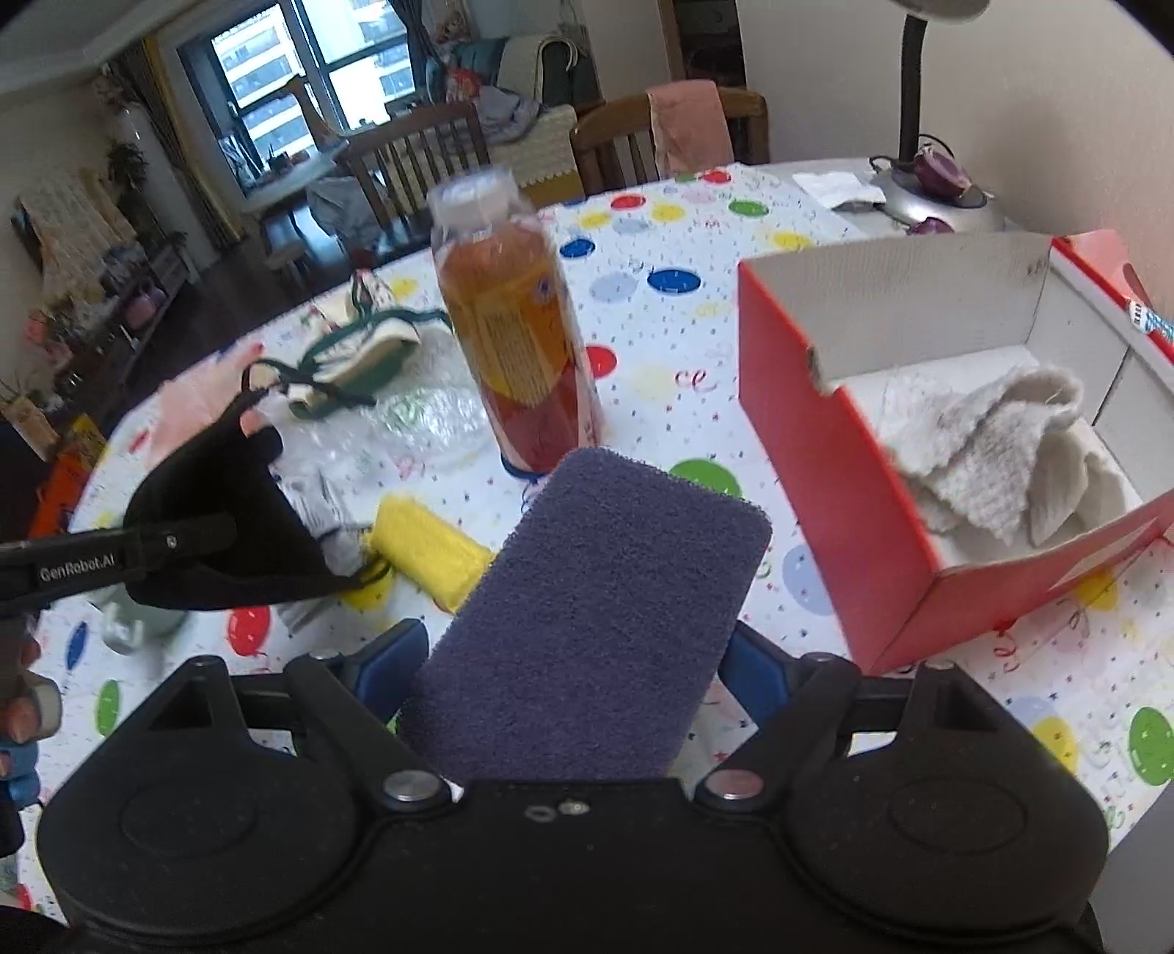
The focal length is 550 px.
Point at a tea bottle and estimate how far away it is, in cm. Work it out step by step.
Location: (521, 345)
Edges: (457, 340), (572, 304)
Apparent size = √((572 - 457)² + (340 - 304)²) = 121 px
Physical size ≈ 6.3 cm
Distance = focal length × physical size / apparent size = 550 × 6.3 / 121 = 28.6 cm
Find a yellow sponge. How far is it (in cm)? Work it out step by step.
Location: (433, 550)
Edges: (406, 577), (444, 520)
Apparent size = √((444 - 406)² + (577 - 520)²) = 69 px
Physical size ≈ 3.8 cm
Distance = focal length × physical size / apparent size = 550 × 3.8 / 69 = 30.3 cm
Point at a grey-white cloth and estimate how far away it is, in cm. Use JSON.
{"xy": [1005, 462], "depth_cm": 19.6}
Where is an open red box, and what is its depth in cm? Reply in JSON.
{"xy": [844, 470], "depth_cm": 20.7}
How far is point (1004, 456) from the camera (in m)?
0.20
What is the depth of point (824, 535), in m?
0.24
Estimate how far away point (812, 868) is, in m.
0.04
